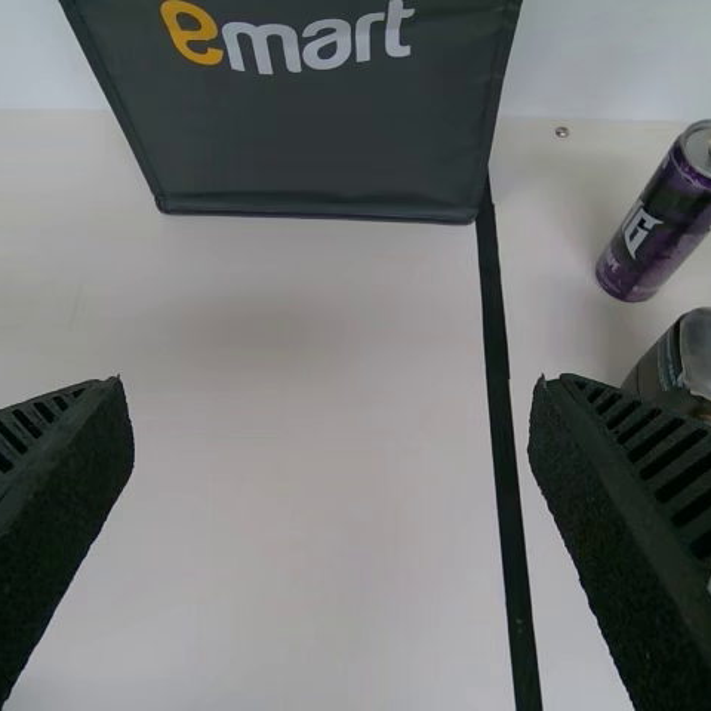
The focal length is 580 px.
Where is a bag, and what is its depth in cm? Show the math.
Location: (258, 107)
Edges: (113, 111), (496, 111)
Span in the image = 496 - 113 = 383 px
Actual span ≈ 28.4 cm
Depth = focal length · actual span / span in the image = 580 · 28.4 / 383 = 43.0 cm
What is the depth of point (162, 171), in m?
0.489
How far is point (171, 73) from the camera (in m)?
0.384
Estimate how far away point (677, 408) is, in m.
0.367
